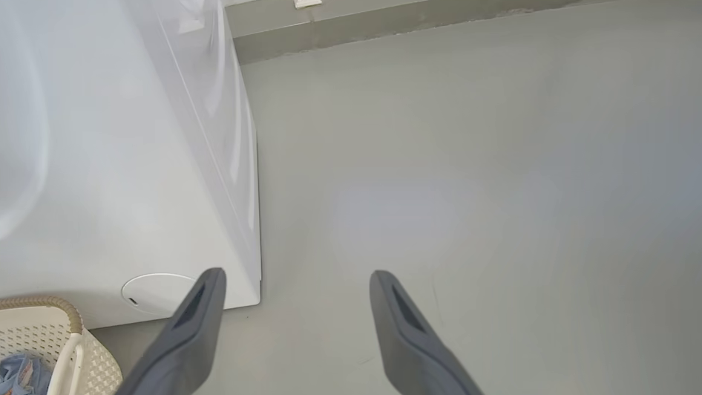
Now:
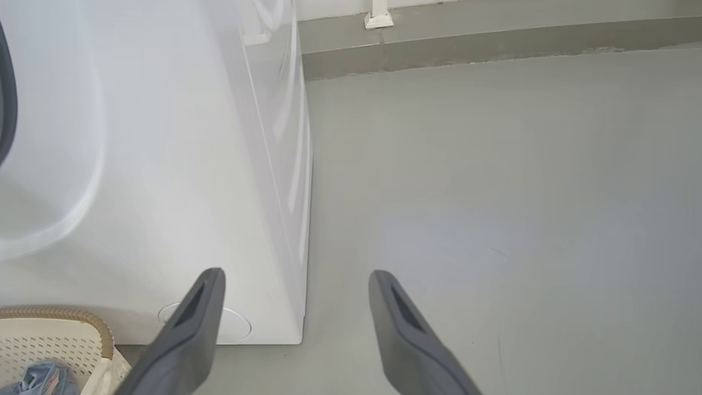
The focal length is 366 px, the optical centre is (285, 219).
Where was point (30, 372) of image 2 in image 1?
[4, 365]
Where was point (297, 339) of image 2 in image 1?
[255, 300]
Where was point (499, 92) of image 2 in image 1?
[424, 59]
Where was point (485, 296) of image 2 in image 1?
[418, 240]
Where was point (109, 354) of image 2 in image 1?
[78, 332]
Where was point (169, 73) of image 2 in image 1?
[96, 57]
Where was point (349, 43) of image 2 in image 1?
[281, 23]
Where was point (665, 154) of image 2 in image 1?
[567, 101]
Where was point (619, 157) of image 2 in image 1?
[528, 108]
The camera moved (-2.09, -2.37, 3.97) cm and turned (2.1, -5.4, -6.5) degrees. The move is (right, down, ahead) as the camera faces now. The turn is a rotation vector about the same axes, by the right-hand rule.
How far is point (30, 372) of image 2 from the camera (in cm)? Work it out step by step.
In image 1: (4, 365)
Lens distortion: too large to triangulate
Depth ≈ 44.0 cm
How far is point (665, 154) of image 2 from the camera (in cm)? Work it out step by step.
In image 1: (567, 101)
Lens distortion: too large to triangulate
Depth ≈ 55.9 cm
